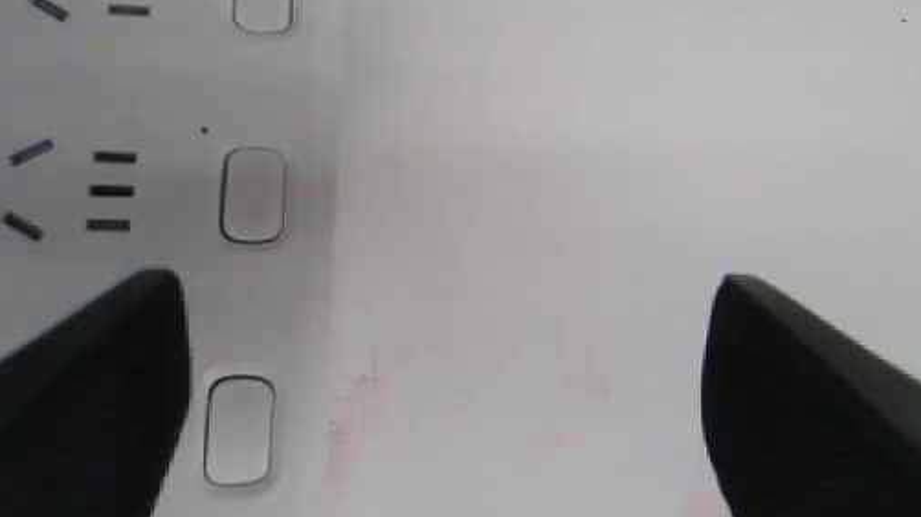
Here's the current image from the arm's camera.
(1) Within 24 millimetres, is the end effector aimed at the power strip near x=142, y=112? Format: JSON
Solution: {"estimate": false}
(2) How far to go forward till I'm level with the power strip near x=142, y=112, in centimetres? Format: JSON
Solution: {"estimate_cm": 6.2}
